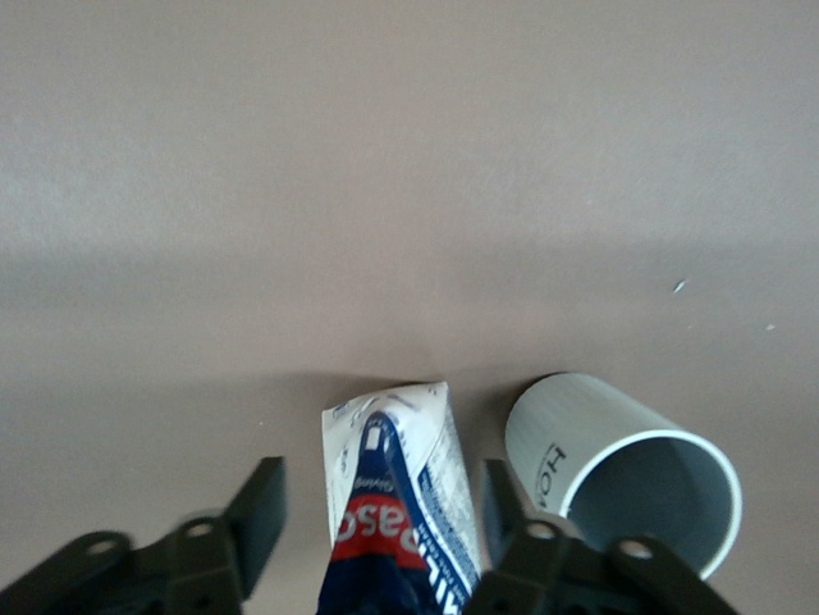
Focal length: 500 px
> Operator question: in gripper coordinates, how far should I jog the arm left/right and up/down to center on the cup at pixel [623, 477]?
13.2 cm right; 4.3 cm down
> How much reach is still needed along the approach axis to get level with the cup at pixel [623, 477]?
11.8 cm
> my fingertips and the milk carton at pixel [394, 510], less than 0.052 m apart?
yes
